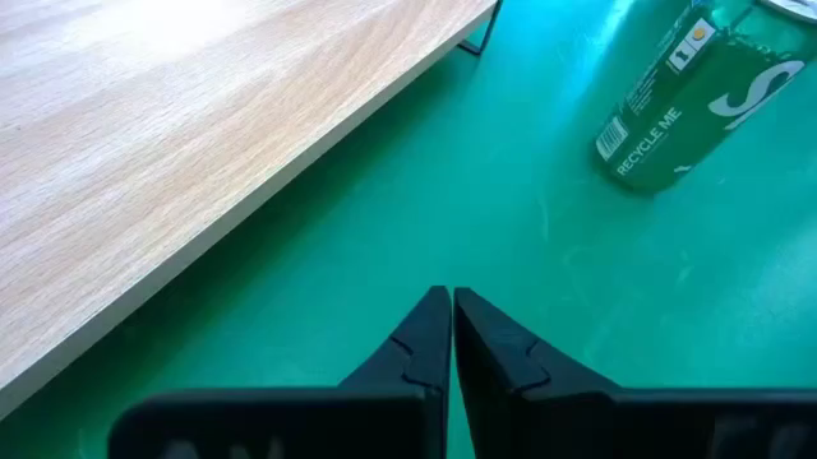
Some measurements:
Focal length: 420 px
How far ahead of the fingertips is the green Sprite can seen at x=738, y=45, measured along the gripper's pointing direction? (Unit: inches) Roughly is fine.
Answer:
Depth-wise, along the approach, the green Sprite can seen at x=738, y=45 lies in front of the fingers by 5 in.
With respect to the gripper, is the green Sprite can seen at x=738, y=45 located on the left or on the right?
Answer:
From the hand's current position, the green Sprite can seen at x=738, y=45 is to the right.
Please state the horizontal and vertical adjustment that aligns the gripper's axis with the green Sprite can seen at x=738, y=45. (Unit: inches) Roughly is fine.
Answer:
Aligning the claw with the green Sprite can seen at x=738, y=45 in the gripper's frame takes 6 in right and 3 in up.
